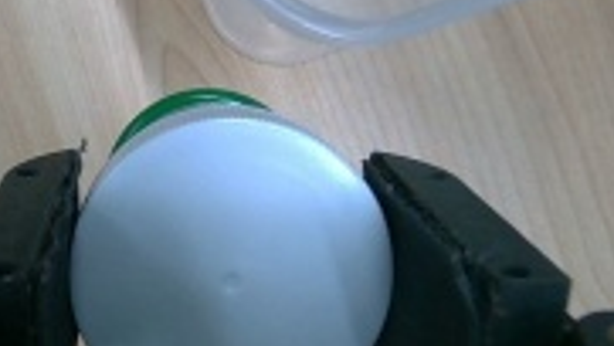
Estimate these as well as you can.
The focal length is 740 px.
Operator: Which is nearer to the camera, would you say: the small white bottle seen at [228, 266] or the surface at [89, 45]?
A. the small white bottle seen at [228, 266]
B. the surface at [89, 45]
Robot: A. the small white bottle seen at [228, 266]
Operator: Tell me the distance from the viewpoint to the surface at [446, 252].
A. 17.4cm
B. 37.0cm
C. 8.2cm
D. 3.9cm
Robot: C. 8.2cm
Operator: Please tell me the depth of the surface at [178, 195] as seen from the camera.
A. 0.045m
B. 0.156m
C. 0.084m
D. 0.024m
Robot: C. 0.084m
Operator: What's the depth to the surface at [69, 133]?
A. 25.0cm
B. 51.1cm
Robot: A. 25.0cm
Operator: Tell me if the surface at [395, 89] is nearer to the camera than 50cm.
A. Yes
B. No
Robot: A. Yes
